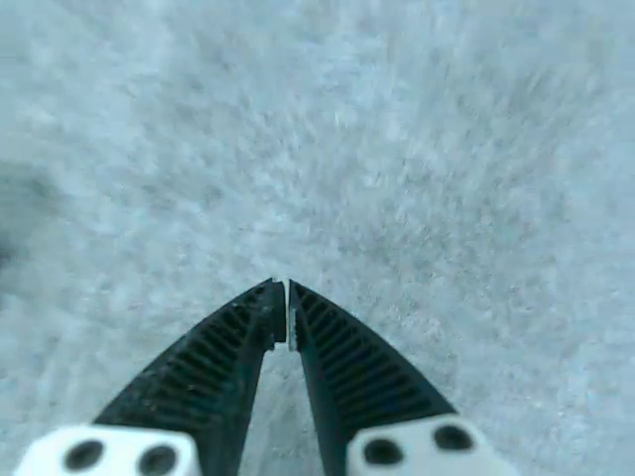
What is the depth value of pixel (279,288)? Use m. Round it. 0.13 m.
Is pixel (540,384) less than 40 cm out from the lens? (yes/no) Yes.
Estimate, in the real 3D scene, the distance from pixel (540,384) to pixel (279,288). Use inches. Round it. 6 in.
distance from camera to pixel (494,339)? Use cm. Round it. 20 cm.
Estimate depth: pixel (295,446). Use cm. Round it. 18 cm.
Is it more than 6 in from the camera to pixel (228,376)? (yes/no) No.
